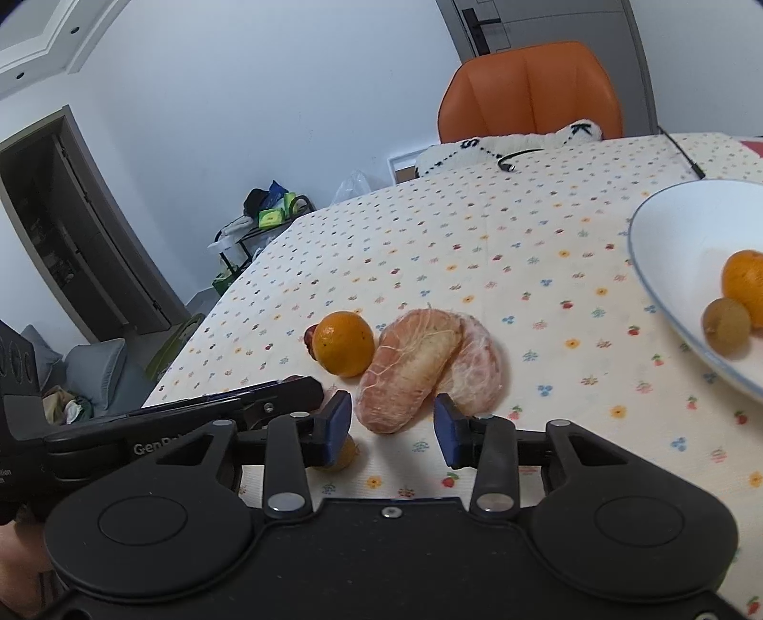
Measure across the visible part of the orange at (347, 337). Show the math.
Real size ≈ 3.8 cm
Endpoints: (321, 365), (364, 321)
Apparent size = √((364 − 321)² + (365 − 321)²) = 62 px
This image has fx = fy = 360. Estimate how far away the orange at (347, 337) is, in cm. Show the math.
Distance = focal length × real size ÷ apparent size = 360 × 3.8 ÷ 62 = 22.1 cm
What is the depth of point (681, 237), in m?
0.172
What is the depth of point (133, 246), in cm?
209.4
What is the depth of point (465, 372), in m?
0.170
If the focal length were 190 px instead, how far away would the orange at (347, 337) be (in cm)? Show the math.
Distance = focal length × real size ÷ apparent size = 190 × 3.8 ÷ 62 = 11.6 cm
